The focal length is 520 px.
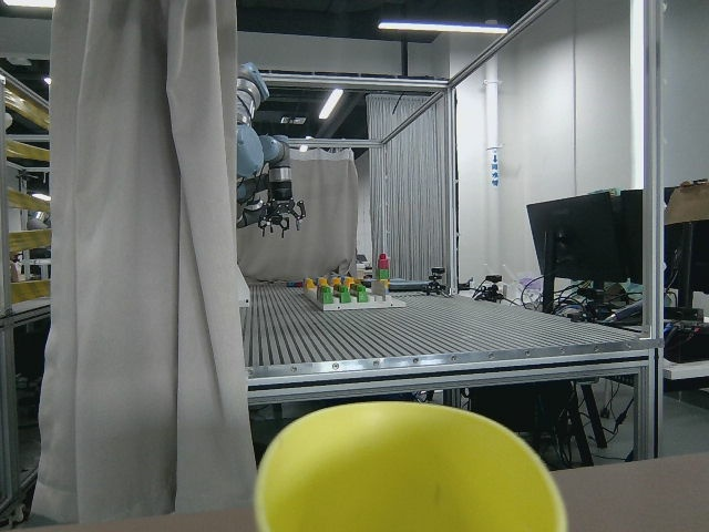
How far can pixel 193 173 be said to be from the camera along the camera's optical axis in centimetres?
84.5

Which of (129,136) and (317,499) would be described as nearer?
(317,499)

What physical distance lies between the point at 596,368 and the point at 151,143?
970mm

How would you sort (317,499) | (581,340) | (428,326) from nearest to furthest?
(317,499)
(581,340)
(428,326)

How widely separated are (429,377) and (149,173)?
0.631 metres

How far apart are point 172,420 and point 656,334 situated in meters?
1.000

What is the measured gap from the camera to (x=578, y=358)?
107.0cm

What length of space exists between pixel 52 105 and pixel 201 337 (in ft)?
1.525

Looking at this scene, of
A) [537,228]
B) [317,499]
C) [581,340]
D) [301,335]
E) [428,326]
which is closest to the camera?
[317,499]

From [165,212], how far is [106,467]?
42.3 centimetres

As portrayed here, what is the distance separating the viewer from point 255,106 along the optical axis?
1.483m

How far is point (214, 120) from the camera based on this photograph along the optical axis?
34.09 inches

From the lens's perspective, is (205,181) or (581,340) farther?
(581,340)

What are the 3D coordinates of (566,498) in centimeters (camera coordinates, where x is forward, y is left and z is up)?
(37.5, -15.4, -16.7)

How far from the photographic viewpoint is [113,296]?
32.77 inches

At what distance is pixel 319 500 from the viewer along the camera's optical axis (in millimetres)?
213

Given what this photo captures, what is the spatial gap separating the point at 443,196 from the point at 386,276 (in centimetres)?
55.1

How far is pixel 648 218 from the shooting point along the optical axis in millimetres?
1115

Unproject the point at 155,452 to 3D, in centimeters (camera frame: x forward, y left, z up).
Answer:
(86.6, 33.5, -30.9)

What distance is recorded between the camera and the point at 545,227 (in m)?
2.072

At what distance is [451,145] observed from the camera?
7.149 feet

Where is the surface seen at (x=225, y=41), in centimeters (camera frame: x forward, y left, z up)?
(92.0, 23.1, 40.6)

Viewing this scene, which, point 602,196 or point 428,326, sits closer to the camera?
point 428,326
